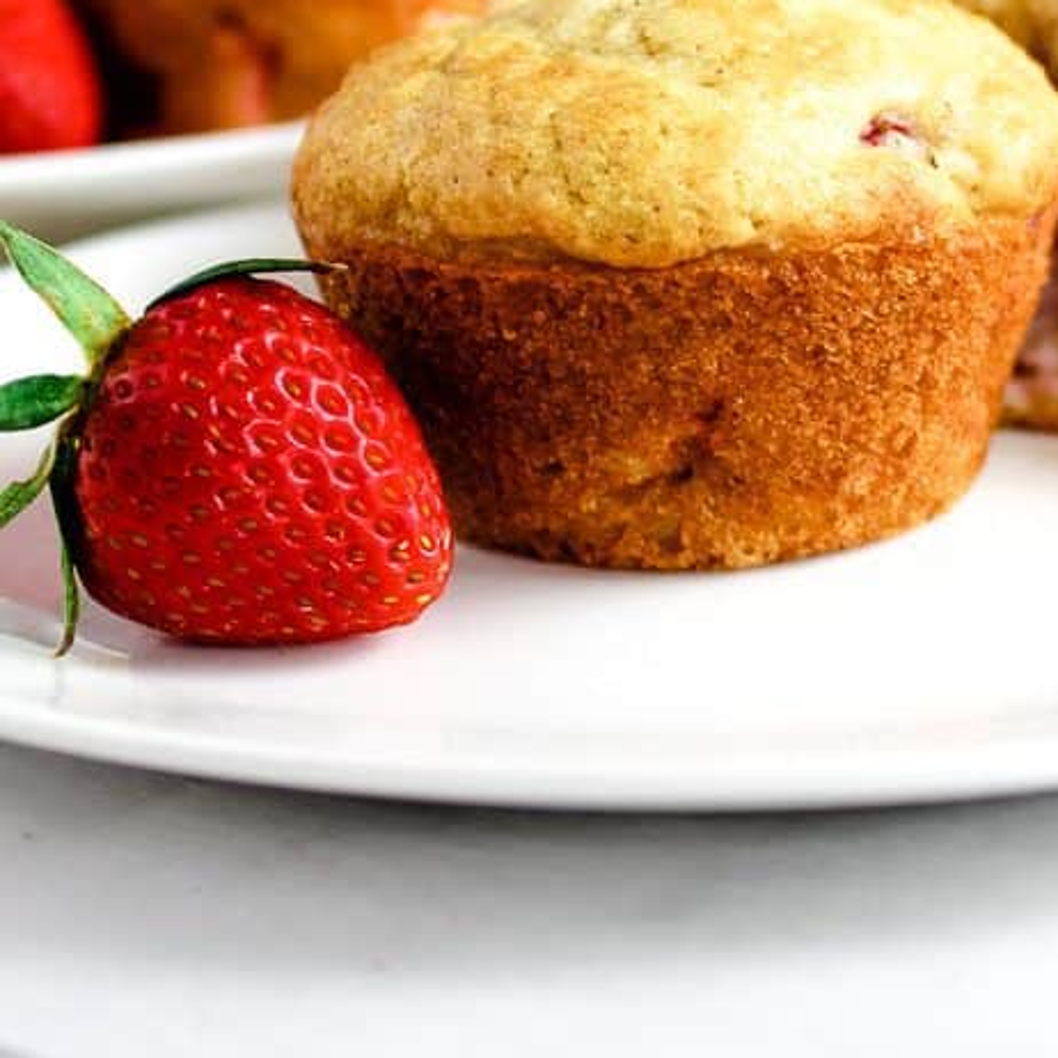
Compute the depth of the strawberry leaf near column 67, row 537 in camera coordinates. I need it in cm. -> ~33.2 centimetres.
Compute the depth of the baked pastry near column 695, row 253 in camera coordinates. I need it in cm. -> ~35.6 centimetres.
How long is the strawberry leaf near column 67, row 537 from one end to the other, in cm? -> ~2.0 centimetres.
